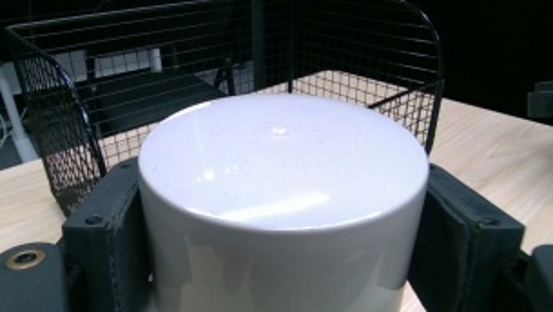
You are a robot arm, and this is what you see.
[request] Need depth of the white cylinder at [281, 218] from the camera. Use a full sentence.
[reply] Measured from the camera, the white cylinder at [281, 218] is 5.4 cm away.
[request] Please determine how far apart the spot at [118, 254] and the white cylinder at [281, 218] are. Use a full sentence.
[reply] The segment joining the spot at [118, 254] and the white cylinder at [281, 218] has a length of 3.3 cm.
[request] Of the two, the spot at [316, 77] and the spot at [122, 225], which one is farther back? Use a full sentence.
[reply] Between the spot at [316, 77] and the spot at [122, 225], the one lying at greater depth is the spot at [316, 77].
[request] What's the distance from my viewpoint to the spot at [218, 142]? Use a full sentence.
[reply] The spot at [218, 142] is at a depth of 7.2 cm.
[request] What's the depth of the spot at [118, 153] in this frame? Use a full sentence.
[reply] The distance between the lens and the spot at [118, 153] is 43.4 cm.
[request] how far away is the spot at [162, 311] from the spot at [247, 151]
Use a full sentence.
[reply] The spot at [247, 151] and the spot at [162, 311] sit about 3.5 cm from each other.
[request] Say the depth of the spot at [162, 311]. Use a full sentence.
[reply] From the viewpoint of this photo, the spot at [162, 311] is 7.3 cm away.
